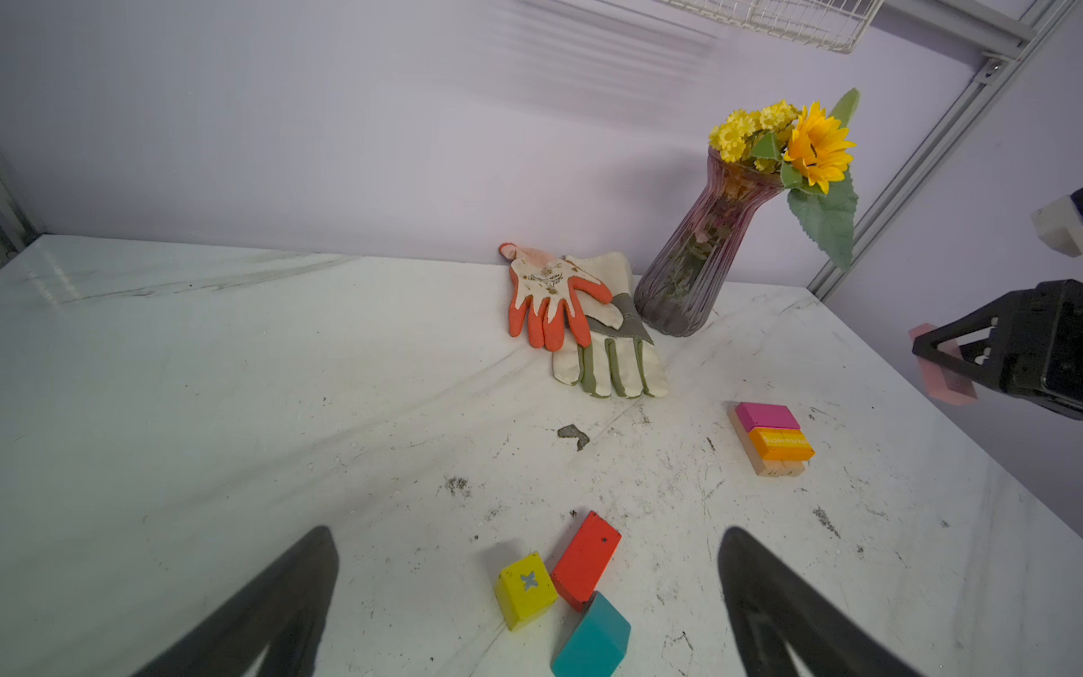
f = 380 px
Q1. Can you tell me whether the yellow cube at pixel (525, 590) or the orange bar at pixel (780, 444) is closer to the camera?
A1. yellow cube

Q2. Guess the length of the red bar at pixel (586, 559). Answer in centimeters. A rough figure will do. Number only.
A2. 6

Q3. how far apart the orange bar at pixel (780, 444) and the red bar at pixel (586, 559)
Answer in centimeters. A rough figure will do. Number only.
A3. 25

